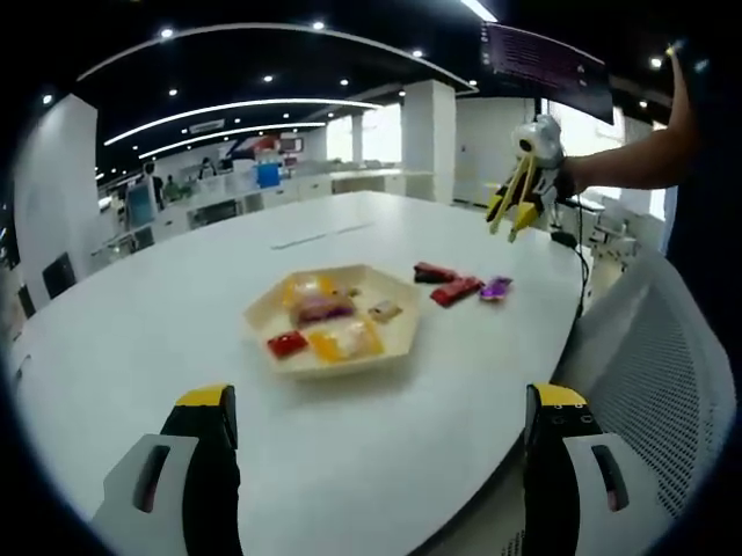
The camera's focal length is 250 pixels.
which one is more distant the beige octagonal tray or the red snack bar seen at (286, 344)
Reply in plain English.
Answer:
When the beige octagonal tray and the red snack bar seen at (286, 344) are compared by camera distance, the farther is the beige octagonal tray.
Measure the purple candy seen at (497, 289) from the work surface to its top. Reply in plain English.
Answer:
The purple candy seen at (497, 289) rises 0.015 m from the work surface.
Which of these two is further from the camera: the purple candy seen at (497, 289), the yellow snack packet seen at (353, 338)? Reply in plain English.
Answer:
Between the purple candy seen at (497, 289) and the yellow snack packet seen at (353, 338), the greater distance from the camera belongs to the purple candy.
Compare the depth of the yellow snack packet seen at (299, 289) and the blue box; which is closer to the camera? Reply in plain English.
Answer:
In the comparison between the yellow snack packet seen at (299, 289) and the blue box, the closer to the camera is the yellow snack packet.
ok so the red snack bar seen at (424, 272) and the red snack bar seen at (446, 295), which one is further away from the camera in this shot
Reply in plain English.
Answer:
Depth comparison of the red snack bar seen at (424, 272) and the red snack bar seen at (446, 295): the farther is the red snack bar seen at (424, 272).
